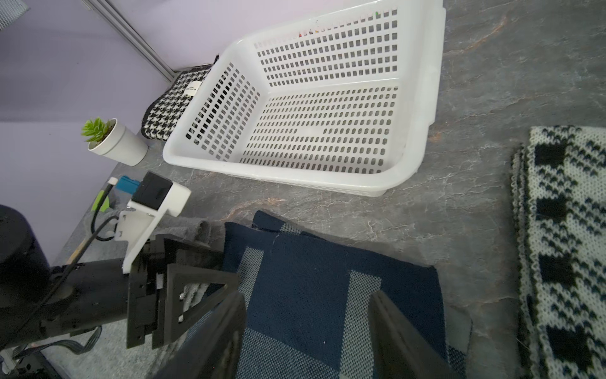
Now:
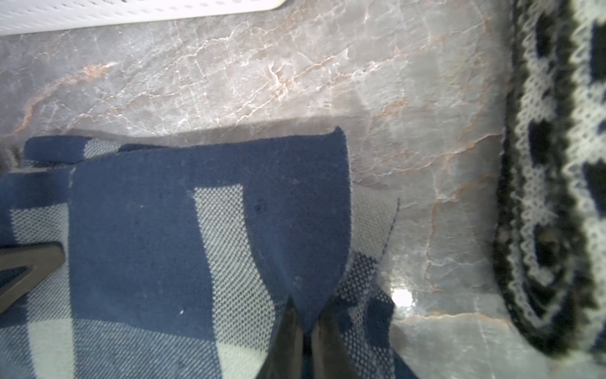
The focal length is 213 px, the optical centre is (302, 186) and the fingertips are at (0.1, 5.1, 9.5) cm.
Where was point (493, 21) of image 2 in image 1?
[503, 229]
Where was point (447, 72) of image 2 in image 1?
[476, 250]
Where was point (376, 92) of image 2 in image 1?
[431, 251]
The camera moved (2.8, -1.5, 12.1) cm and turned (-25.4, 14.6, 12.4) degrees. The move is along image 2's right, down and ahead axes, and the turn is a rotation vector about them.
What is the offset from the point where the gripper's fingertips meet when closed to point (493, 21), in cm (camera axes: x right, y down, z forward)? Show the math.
Same point in image 1: (503, 229)
Lens distortion: small, but non-square pixels can throw off triangulation
Depth by eye ≈ 11.4 cm
Right of the camera ≈ 10.3 cm
Down from the camera ≈ -8.3 cm
From the fingertips = (right, down, depth) − fingertips = (10.3, -8.3, 11.4) − (0.1, 5.1, 9.5) = (10.2, -13.4, 1.9) cm
If I closed now, would that point be between the fingertips? no
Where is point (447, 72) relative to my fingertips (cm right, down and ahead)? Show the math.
Same point in image 1: (476, 250)
Lens distortion: small, but non-square pixels can throw off triangulation
Depth by eye ≈ 11.9 cm
Right of the camera ≈ 8.1 cm
Down from the camera ≈ -6.0 cm
From the fingertips = (right, down, depth) − fingertips = (8.1, -6.0, 11.9) − (0.1, 5.1, 9.5) = (8.0, -11.1, 2.4) cm
If I closed now, would that point be between the fingertips? no
